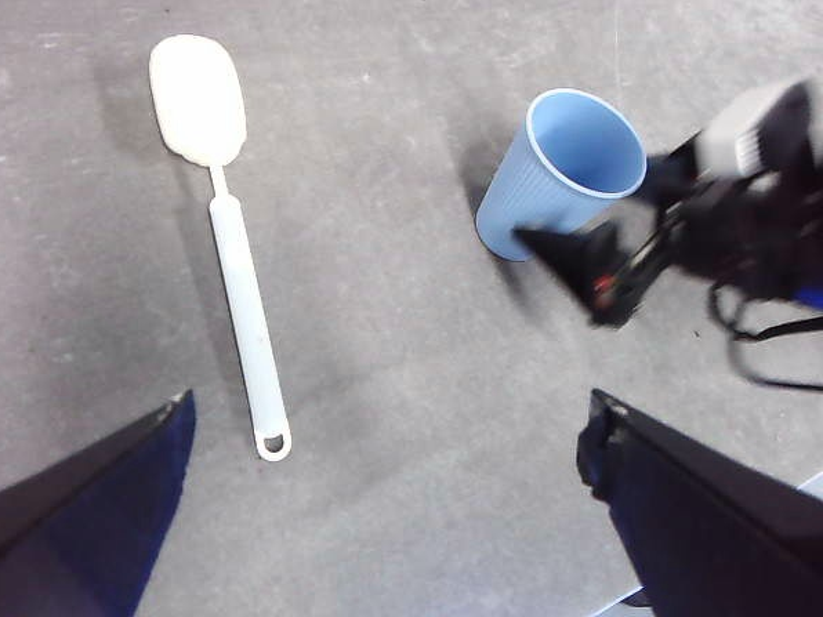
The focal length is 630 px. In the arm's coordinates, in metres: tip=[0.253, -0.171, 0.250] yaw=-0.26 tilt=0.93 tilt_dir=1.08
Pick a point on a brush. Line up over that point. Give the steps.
Brush: at (240, 315)
Going straight down, the gripper lands at: (260, 561)
Gap right in the picture: about -0.027 m
Gap up in the picture: about 0.129 m
Picture right, in the arm's axes = (cos(yaw), sin(yaw)) = (cos(-0.26), sin(-0.26)) = (0.966, -0.257)
Picture up, in the arm's axes = (-sin(yaw), cos(yaw)) = (0.257, 0.966)
Move = gap right * picture right + gap up * picture up = -0.027 * (0.966, -0.257) + 0.129 * (0.257, 0.966) = (0.007, 0.132) m
Goal = tip + move = (0.253, -0.171) + (0.007, 0.132) = (0.260, -0.039) m
Distance to move = sqrt(0.007^2 + 0.132^2) = 0.132 m
Lined up to begin with (within 0.02 m)? 0.132 >= 0.02, so no
